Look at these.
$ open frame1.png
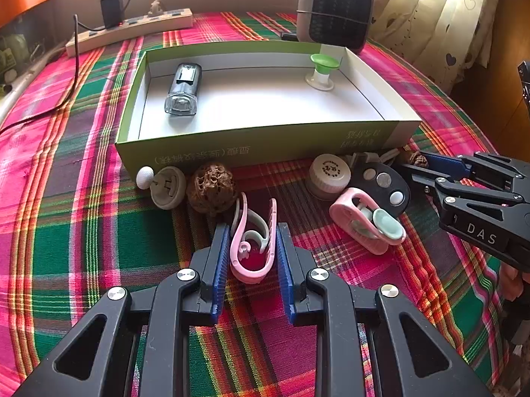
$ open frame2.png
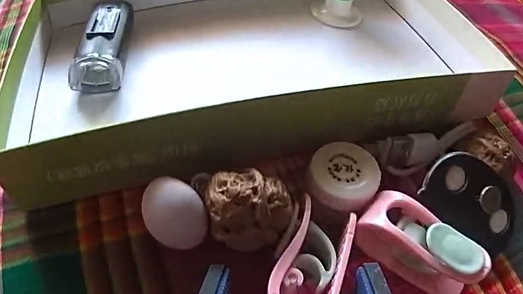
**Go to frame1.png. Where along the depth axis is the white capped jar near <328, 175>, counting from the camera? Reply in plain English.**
The white capped jar near <328, 175> sits about 13.9 centimetres away.

